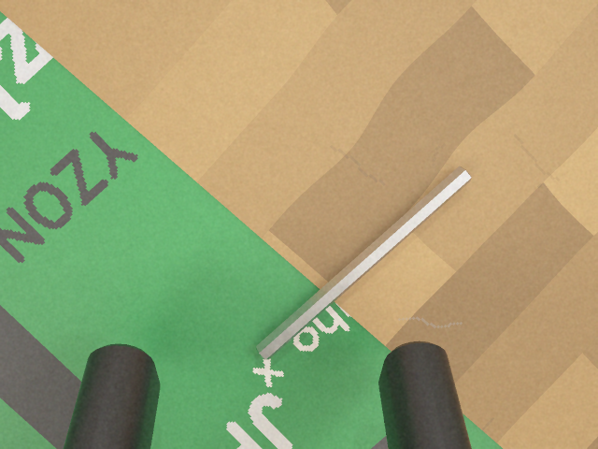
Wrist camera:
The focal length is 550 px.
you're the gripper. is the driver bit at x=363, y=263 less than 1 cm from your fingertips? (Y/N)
N
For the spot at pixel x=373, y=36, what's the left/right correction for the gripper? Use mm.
26 mm right
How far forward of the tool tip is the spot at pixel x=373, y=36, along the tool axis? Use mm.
Approx. 57 mm
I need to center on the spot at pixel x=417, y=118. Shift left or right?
Right
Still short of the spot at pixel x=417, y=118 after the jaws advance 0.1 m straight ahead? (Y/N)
N
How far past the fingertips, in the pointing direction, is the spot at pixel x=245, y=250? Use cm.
Approx. 2.7 cm
